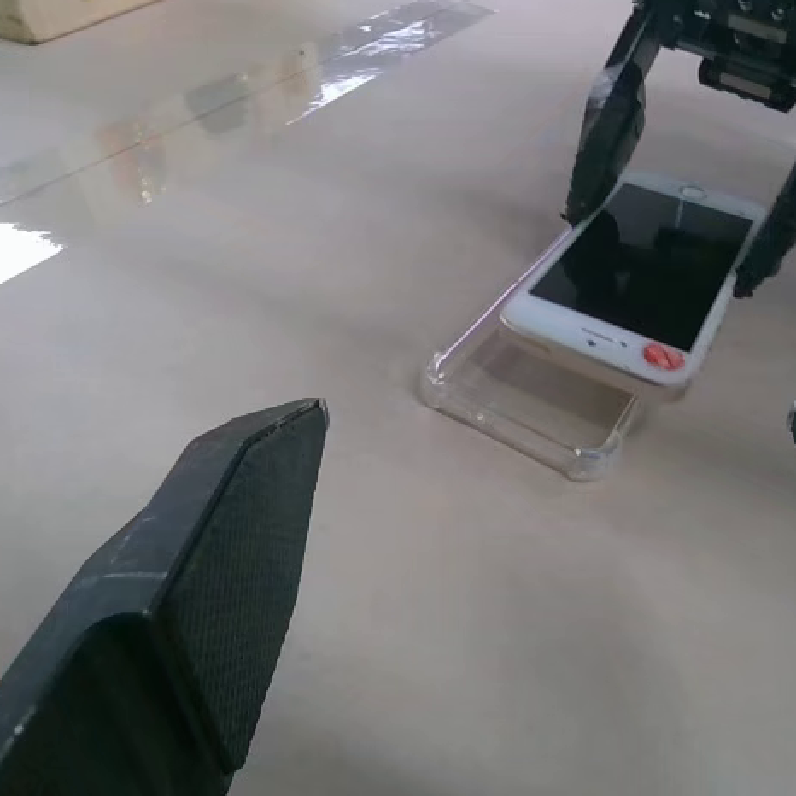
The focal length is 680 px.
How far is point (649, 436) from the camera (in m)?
0.182
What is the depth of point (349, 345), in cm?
19.0
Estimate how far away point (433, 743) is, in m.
0.116
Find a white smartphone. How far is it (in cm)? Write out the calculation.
Position in the image: (632, 296)
Edge pixels: (560, 243), (725, 310)
Size in pixels = √((725 − 560)² + (310 − 243)²) = 178 px
Real size ≈ 5.7 cm
Depth = focal length × real size / size in pixels = 680 × 5.7 / 178 = 21.8 cm
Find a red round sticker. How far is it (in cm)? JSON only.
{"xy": [658, 356], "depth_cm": 18.4}
